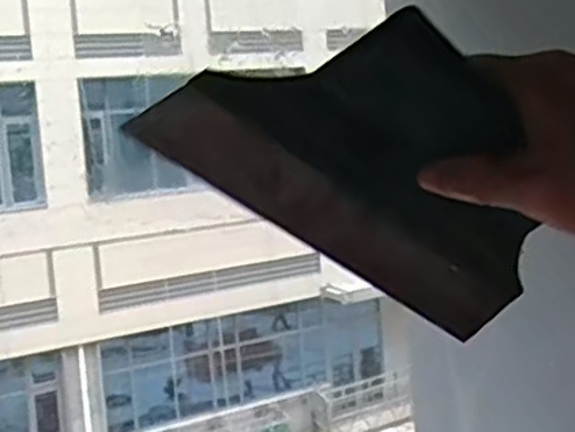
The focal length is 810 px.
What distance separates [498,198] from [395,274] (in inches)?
3.50

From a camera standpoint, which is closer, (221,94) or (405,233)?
(221,94)

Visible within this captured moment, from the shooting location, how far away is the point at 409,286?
1.381ft

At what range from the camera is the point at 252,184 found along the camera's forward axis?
0.374 meters

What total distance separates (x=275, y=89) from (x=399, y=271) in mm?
130

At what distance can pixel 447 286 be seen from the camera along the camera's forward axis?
1.378ft

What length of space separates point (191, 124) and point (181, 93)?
1.7 cm

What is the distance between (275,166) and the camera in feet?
1.199

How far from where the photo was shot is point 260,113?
343mm

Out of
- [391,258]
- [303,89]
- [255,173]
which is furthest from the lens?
[391,258]

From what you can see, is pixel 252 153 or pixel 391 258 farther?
pixel 391 258

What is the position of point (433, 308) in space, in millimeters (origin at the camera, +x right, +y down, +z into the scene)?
(77, 49, 432)

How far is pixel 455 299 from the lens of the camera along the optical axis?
426 millimetres

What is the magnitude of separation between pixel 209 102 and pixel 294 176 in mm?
56

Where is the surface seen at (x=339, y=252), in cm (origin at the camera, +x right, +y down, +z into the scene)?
(2.6, 1.8, 40.2)

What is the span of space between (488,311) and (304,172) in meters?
0.137

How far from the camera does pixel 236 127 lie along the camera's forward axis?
349 mm

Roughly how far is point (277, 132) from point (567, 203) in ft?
0.407

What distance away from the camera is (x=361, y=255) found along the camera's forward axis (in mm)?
405

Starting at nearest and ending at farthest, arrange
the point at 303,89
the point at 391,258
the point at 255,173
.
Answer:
1. the point at 303,89
2. the point at 255,173
3. the point at 391,258

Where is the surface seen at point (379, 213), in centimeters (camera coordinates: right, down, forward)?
(4.3, -0.1, 38.4)

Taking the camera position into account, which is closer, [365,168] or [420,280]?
[365,168]

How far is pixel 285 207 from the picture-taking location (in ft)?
1.257
